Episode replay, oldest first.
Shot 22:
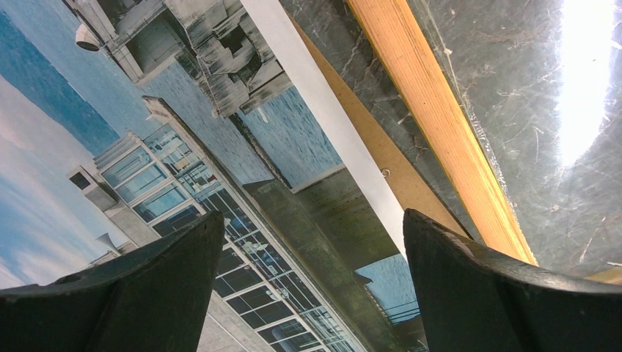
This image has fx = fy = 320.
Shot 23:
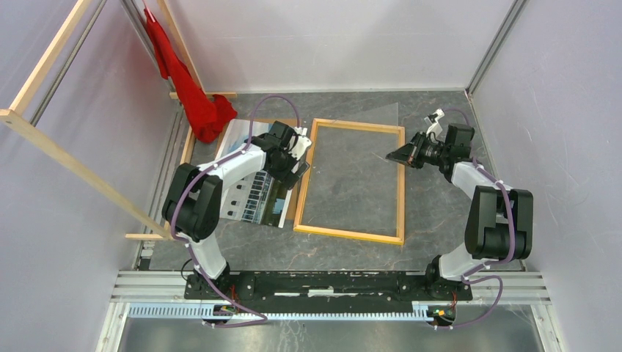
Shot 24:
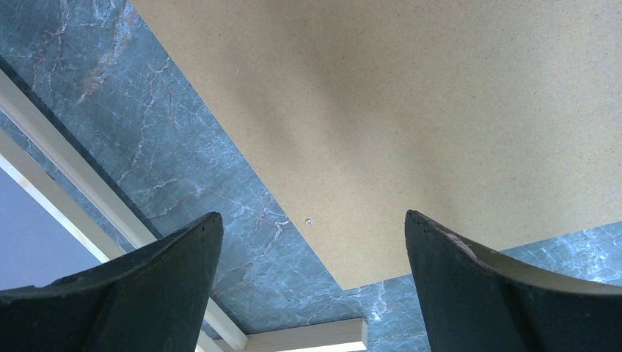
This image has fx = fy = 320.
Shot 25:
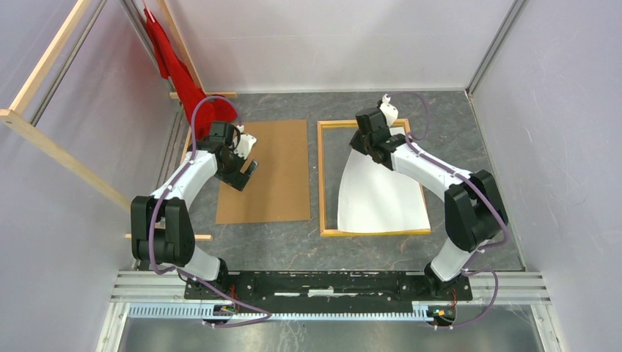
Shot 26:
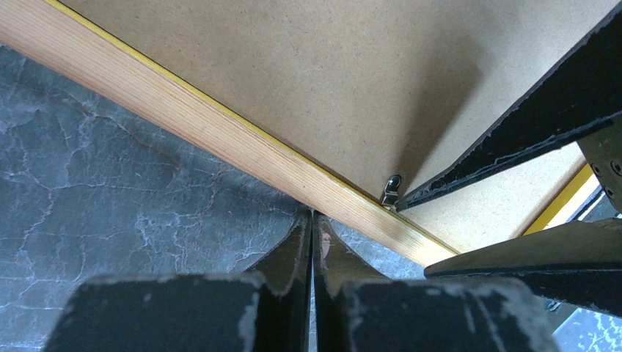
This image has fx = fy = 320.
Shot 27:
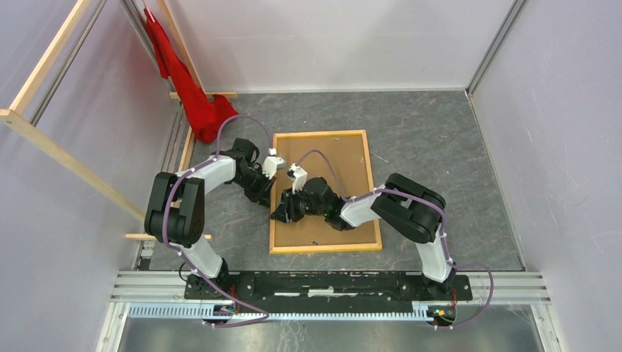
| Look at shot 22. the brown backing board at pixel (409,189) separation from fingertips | 56 mm. |
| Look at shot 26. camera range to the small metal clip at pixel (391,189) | 152 mm. |
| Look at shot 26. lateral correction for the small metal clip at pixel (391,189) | Right. |
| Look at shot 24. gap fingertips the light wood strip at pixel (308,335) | 198 mm. |
